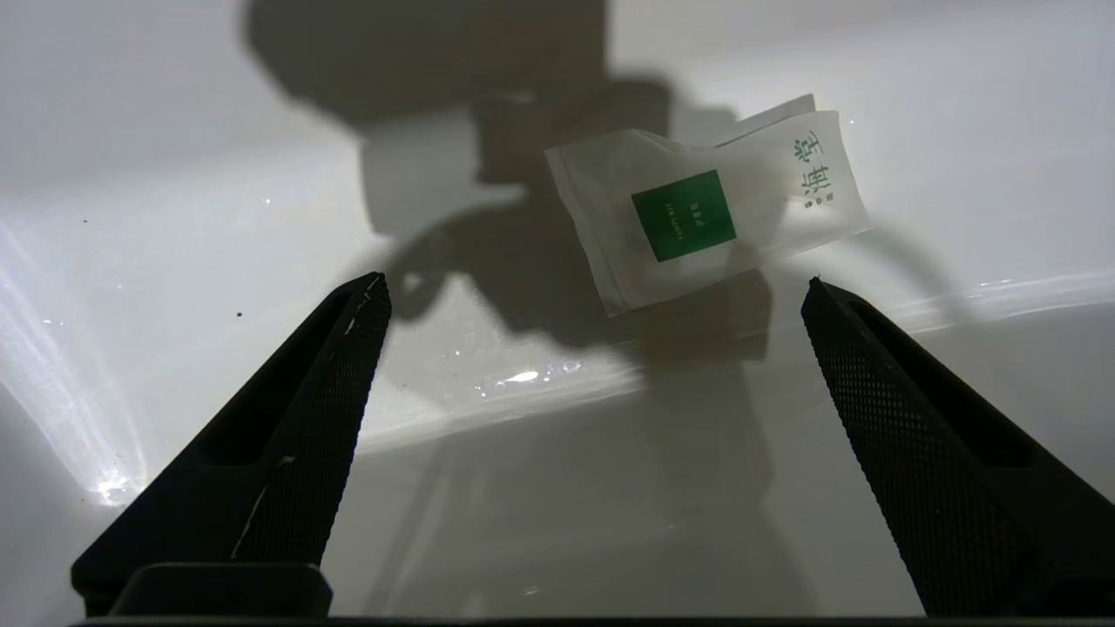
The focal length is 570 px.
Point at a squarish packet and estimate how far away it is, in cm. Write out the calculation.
Location: (706, 213)
Edges: (579, 233), (845, 154)
Span in the image = √((845 − 579)² + (233 − 154)²) = 277 px
Actual span ≈ 8.9 cm
Depth = focal length × actual span ÷ span in the image = 570 × 8.9 ÷ 277 = 18.3 cm
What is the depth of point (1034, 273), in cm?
21.9
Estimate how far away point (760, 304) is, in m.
0.219
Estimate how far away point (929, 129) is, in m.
0.197
